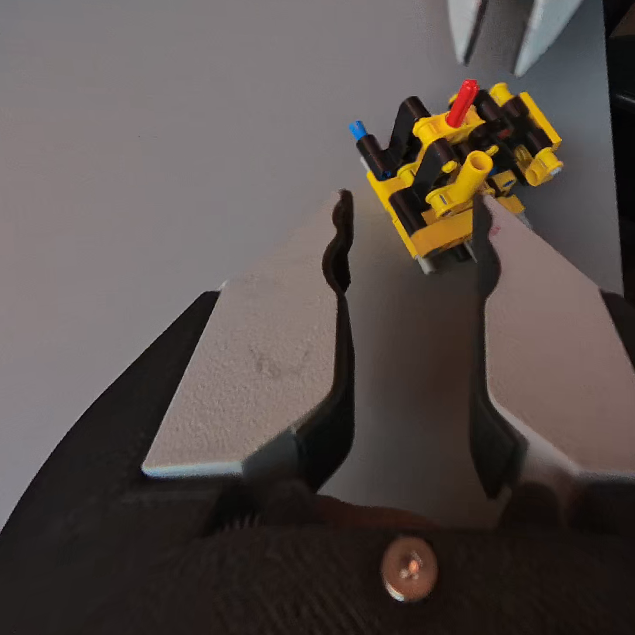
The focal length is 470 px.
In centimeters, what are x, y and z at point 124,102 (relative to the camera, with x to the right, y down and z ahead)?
(-7.3, -8.5, 19.1)

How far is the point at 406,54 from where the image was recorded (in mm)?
208

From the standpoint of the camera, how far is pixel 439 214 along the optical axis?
14.5 cm

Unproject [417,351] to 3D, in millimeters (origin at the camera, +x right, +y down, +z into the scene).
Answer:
(37, 11, 168)

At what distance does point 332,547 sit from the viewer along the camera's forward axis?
2.24 inches

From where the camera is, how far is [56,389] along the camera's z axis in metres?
0.161

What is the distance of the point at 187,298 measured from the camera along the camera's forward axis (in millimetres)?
170

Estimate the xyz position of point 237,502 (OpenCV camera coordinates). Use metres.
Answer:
(-0.009, 0.024, 0.071)

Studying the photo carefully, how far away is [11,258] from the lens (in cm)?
17.2

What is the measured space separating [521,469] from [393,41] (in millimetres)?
212

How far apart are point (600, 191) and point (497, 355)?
166 millimetres

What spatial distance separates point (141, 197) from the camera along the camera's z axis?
0.180 m

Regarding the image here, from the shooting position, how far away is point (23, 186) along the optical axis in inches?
7.03

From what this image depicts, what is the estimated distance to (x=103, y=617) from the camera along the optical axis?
58mm
